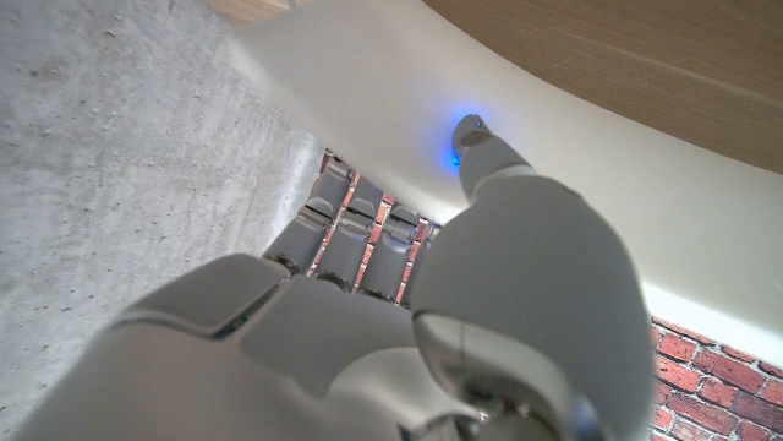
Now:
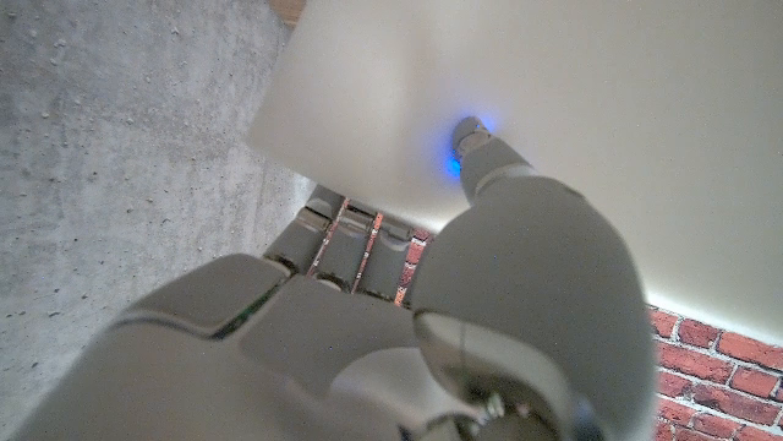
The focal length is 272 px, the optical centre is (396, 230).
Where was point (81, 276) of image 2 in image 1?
[92, 280]
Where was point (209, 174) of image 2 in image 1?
[206, 200]
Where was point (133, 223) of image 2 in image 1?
[139, 240]
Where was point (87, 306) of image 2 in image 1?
[92, 304]
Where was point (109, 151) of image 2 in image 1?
[131, 187]
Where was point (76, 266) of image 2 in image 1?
[90, 273]
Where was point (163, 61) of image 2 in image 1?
[183, 118]
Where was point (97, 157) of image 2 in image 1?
[121, 192]
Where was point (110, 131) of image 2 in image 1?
[135, 173]
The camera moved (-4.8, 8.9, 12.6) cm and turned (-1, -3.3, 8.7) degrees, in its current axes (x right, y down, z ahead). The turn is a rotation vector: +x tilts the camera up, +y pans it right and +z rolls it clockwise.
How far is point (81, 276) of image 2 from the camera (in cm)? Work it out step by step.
Same point in image 1: (92, 280)
Lens distortion: small
Corrected for the turn = (92, 280) rotated by (1, 3.3, -8.7) degrees = (136, 314)
Shift in x = 136 - 81 = 55 px
Pixels from centre = 136 - 396 = -260 px
Depth = (focal length · move right - pixels from centre · move ahead) / shift = (272 · (-4.8) - (-260) · 12.6) / 55 = (-1305.6 - (-3276)) / 55 = 1970.4 / 55 = 35.8 cm
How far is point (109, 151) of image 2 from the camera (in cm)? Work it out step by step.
Same point in image 1: (131, 187)
Lens distortion: small
Corrected for the turn = (131, 187) rotated by (1, 3.3, -8.7) degrees = (156, 222)
Shift in y = 222 - 151 = 71 px
Pixels from centre = 222 - 230 = -8 px
Depth = (focal length · move down - pixels from centre · move ahead) / shift = (272 · 8.9 - (-8) · 12.6) / 71 = (2420.8 - (-100.8)) / 71 = 2521.6 / 71 = 35.5 cm
